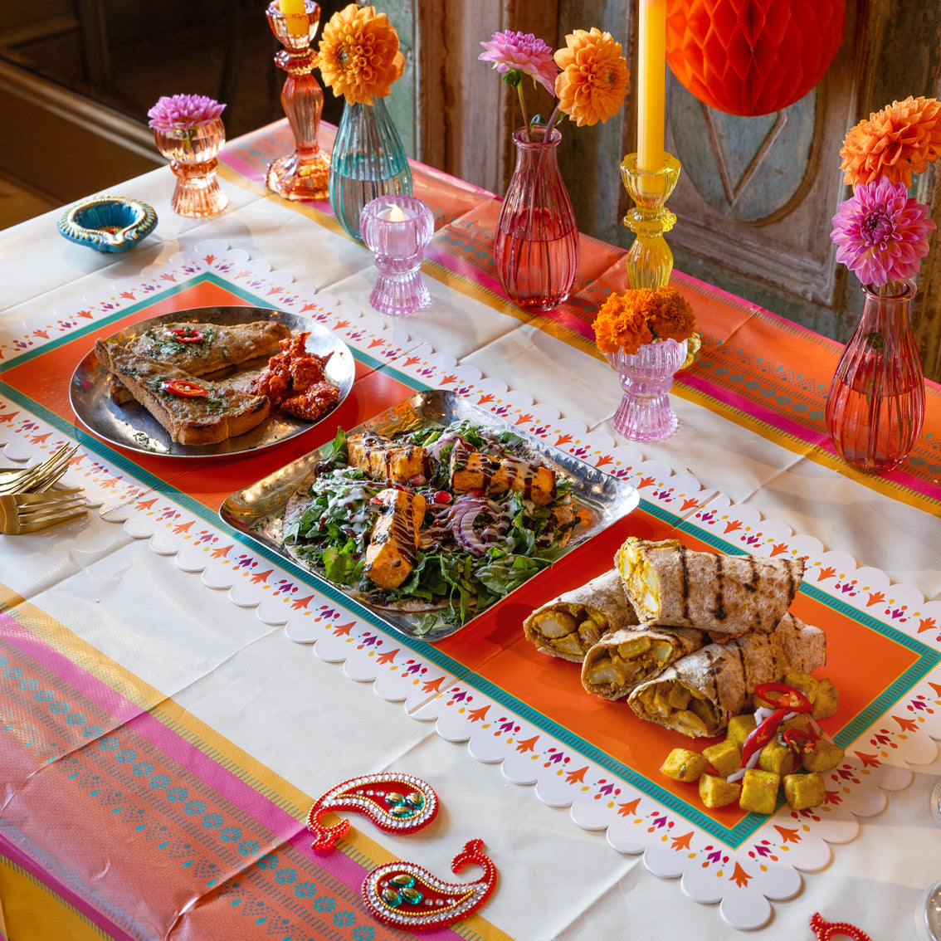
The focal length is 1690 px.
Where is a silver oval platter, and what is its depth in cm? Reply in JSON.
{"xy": [156, 436], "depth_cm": 132.8}
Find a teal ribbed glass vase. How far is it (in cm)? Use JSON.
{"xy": [365, 162], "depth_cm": 152.7}
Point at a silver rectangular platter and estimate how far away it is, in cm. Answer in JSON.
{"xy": [402, 419], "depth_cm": 132.5}
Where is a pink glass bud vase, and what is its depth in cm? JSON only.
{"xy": [879, 385], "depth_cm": 124.4}
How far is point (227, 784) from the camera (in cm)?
107.2
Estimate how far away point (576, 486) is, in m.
1.259
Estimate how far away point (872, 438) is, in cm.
127.0
